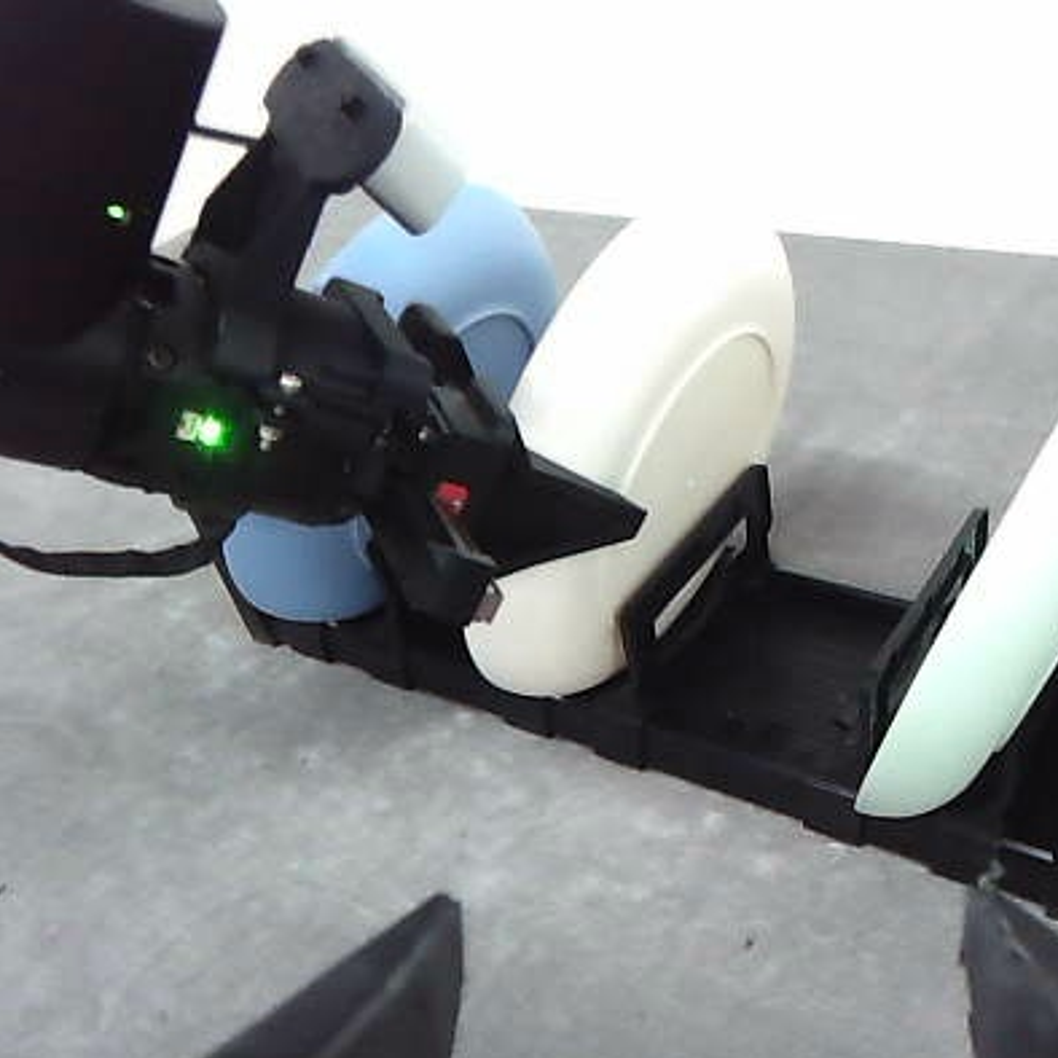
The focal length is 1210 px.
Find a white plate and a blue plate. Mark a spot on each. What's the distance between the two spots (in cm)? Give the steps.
White plate: pixel (656, 377), depth ≈ 36.4 cm
Blue plate: pixel (511, 267), depth ≈ 45.7 cm
Difference in the image plane ≈ 8.5 cm
Depth difference = 45.7 − 36.4 = 9.3 cm
Distance = √(difference in the image plane² + depth difference²) = √(8.5² + 9.3²) = 12.6 cm
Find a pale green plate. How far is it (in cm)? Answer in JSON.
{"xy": [1048, 575], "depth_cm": 29.8}
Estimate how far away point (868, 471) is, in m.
0.600
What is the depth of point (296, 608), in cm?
49.0
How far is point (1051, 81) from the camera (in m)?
0.681
